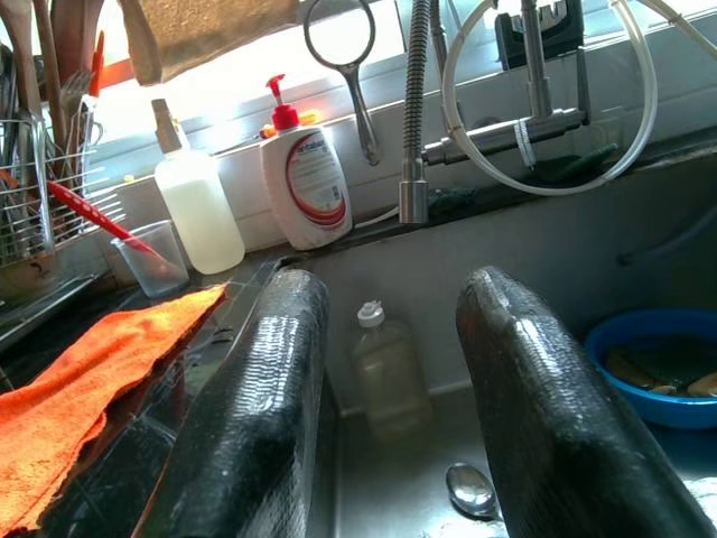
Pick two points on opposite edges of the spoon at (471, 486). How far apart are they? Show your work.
Real size ~ 5.4 cm
Opposite edges: (471, 465), (471, 518)
Size in the image = 518 - 465 = 53 px
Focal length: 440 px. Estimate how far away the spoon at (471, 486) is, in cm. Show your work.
Distance from the camera = focal length * real size / size in the image = 440 * 5.4 / 53 = 44.8 cm
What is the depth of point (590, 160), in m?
0.471
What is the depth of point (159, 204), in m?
0.557
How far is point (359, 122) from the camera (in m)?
0.532
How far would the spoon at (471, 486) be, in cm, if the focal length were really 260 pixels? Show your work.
Distance from the camera = focal length * real size / size in the image = 260 * 5.4 / 53 = 26.5 cm
